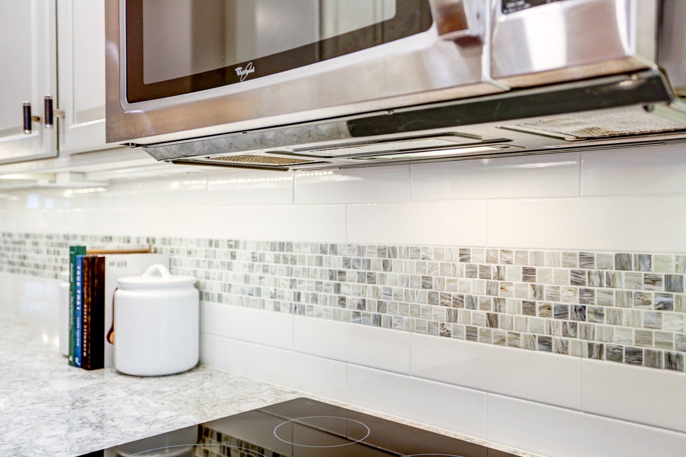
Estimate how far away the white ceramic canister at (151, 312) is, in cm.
135.7
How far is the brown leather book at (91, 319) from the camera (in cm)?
142.5
